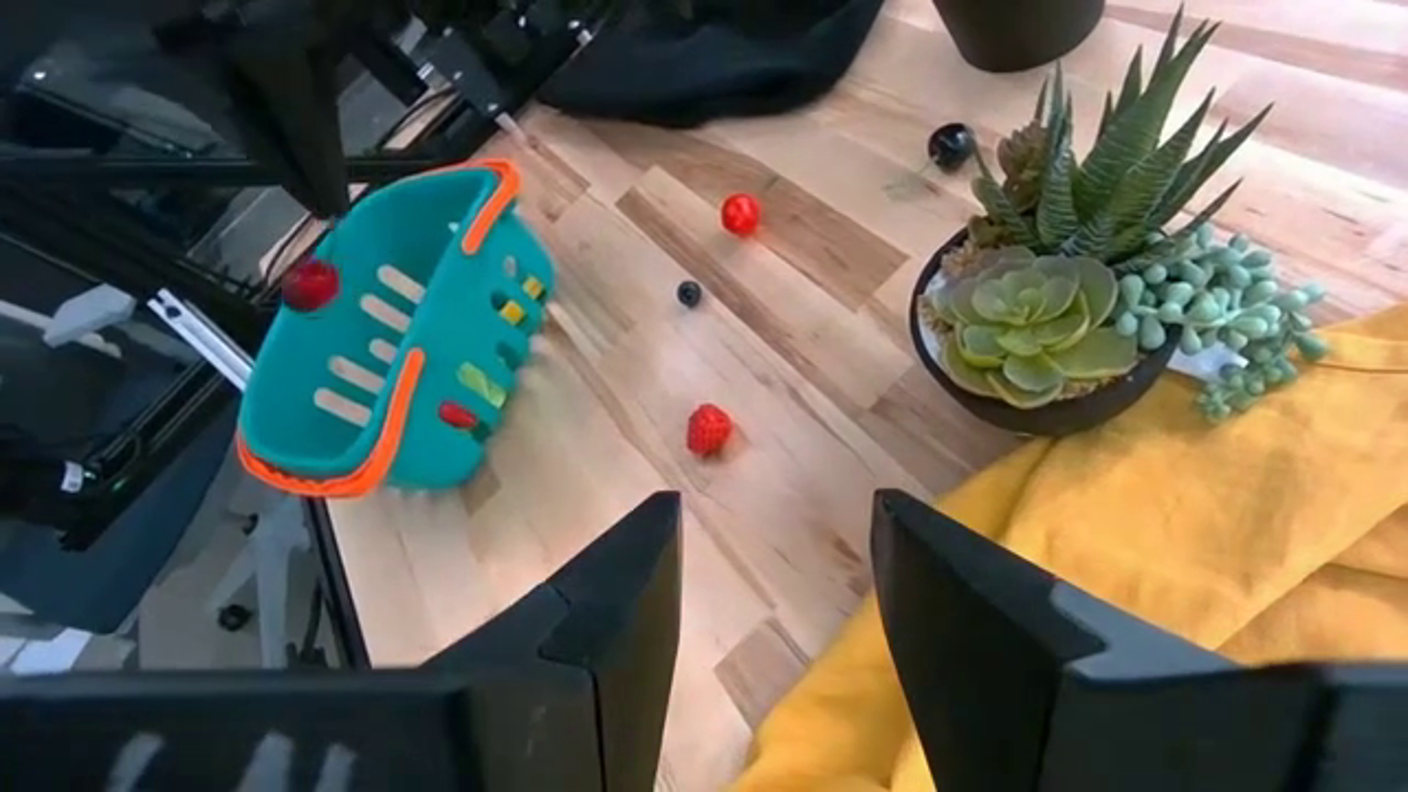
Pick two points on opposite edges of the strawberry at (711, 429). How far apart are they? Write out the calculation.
Physical size ~ 3.0 cm
Edge pixels: (711, 403), (711, 458)
Size in pixels = 458 - 403 = 55 px
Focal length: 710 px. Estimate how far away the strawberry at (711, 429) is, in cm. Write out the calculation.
Distance from the camera = focal length * physical size / size in pixels = 710 * 3.0 / 55 = 38.7 cm
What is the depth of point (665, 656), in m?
0.088
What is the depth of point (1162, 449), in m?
0.279
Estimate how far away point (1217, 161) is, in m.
0.251
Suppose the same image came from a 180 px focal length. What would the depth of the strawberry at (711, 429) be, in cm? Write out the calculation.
Distance from the camera = focal length * physical size / size in pixels = 180 * 3.0 / 55 = 9.8 cm
